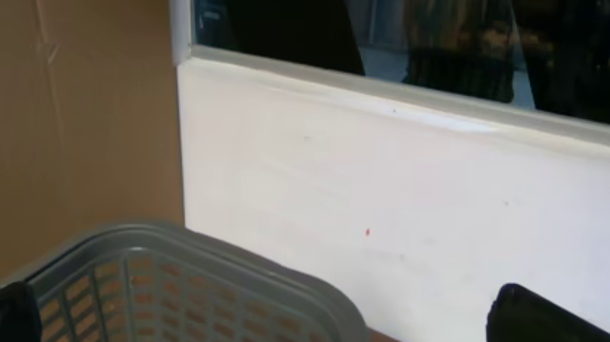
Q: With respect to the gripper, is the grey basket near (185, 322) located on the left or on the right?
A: Looks like left.
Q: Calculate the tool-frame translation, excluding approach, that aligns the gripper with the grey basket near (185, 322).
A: The gripper should go 8.0cm left and 32.1cm down.
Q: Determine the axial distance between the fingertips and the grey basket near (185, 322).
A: About 29.8cm, forward only.
